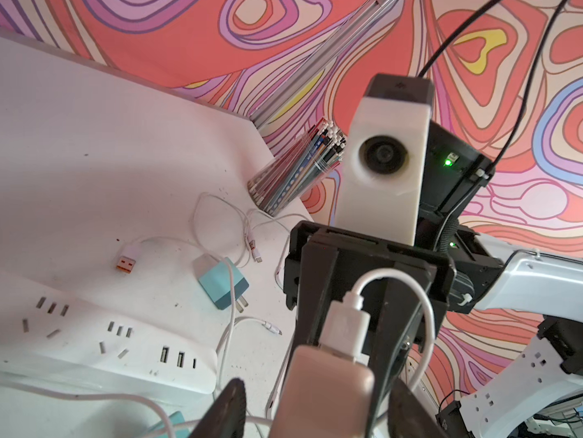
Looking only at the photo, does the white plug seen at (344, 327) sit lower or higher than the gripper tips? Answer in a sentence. In the photo, the white plug seen at (344, 327) appears higher than the gripper tips.
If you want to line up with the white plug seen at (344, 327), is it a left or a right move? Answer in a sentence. The white plug seen at (344, 327) is positioned to the gripper's right.
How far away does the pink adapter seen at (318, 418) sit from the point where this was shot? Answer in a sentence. The scene depth at the pink adapter seen at (318, 418) is 3.3 inches.
